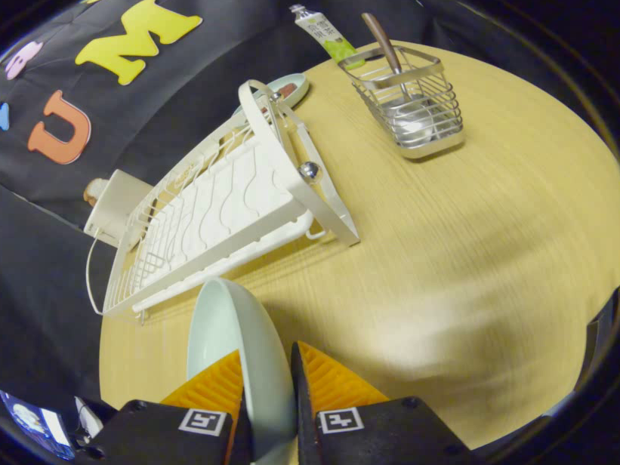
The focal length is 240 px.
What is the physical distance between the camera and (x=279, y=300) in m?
0.210

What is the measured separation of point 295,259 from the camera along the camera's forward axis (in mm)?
225

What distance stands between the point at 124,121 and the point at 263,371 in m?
0.862

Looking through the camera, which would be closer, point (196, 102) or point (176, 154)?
point (196, 102)

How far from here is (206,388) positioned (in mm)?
77

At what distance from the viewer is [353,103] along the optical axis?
304mm

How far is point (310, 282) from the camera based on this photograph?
0.203 metres

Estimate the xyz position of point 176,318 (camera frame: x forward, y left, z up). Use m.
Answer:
(0.279, 0.181, -0.135)

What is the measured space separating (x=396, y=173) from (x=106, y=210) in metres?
0.579

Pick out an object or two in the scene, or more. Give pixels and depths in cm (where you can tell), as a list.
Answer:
- wooden table (464, 275): 13.8 cm
- pale plate (266, 367): 8.8 cm
- wire basket (408, 104)
- white dish rack (215, 214): 31.6 cm

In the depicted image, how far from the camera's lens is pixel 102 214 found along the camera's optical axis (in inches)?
15.86

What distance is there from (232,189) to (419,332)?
0.296 m

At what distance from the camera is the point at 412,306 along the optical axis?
0.148 metres

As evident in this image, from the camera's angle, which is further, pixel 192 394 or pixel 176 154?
pixel 176 154

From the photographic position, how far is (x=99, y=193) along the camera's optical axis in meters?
0.437

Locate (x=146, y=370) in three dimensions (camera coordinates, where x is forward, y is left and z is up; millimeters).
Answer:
(264, 257, -256)

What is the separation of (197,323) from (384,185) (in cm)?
22.9

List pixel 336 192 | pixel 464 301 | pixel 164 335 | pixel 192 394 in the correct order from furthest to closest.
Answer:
pixel 164 335
pixel 336 192
pixel 464 301
pixel 192 394
